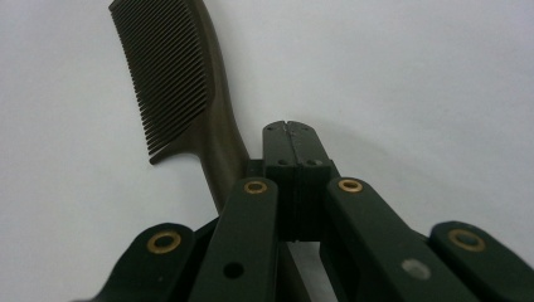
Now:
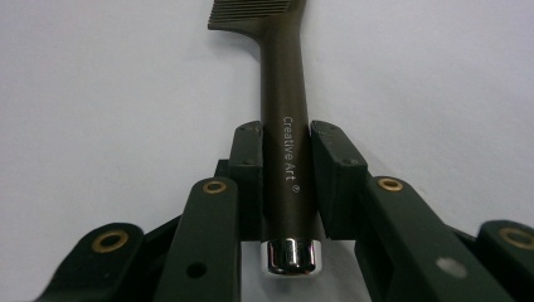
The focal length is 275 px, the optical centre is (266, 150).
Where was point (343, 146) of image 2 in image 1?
on the gripper
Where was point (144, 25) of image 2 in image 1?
[91, 129]
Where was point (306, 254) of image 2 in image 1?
moved
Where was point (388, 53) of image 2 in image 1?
[370, 111]
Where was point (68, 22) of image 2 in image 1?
[12, 140]
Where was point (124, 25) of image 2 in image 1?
[70, 133]
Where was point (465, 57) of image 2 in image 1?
[464, 98]
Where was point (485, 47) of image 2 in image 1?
[486, 77]
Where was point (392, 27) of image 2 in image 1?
[368, 70]
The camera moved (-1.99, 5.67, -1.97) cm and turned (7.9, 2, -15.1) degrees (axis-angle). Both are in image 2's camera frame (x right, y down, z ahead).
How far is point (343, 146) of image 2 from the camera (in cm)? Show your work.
Match in image 1: it moves with the camera, so can't triangulate
Depth by eye ≈ 8.0 cm
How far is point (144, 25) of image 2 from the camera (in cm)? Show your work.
Match in image 1: (91, 129)
Lens distortion: small
With the camera's turn undone = (91, 129) rotated by (-7.9, -2, 15.1) degrees = (86, 120)
Parallax in y = 120 - 25 = 95 px
Pixels from centre = 120 - 150 = -30 px
Depth = (focal length · move down - pixels from centre · move ahead) / parallax = (275 · 5.67 - (-30) · (-1.97)) / 95 = (1559.25 - 59.1) / 95 = 1500.15 / 95 = 15.8 cm
